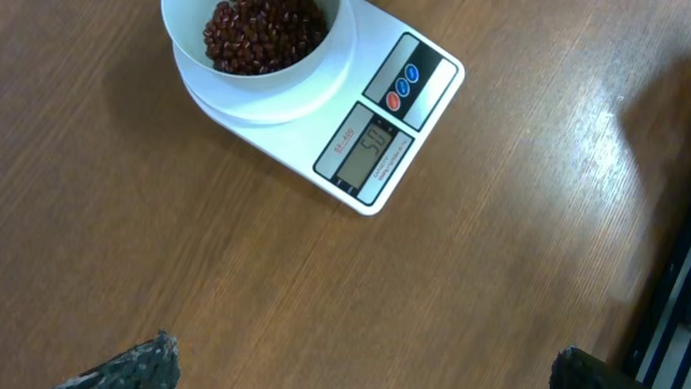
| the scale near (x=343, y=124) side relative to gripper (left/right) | Left. |
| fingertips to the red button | 27 cm. |
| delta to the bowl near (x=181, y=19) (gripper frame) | 13 cm left, 8 cm up and 24 cm forward. |
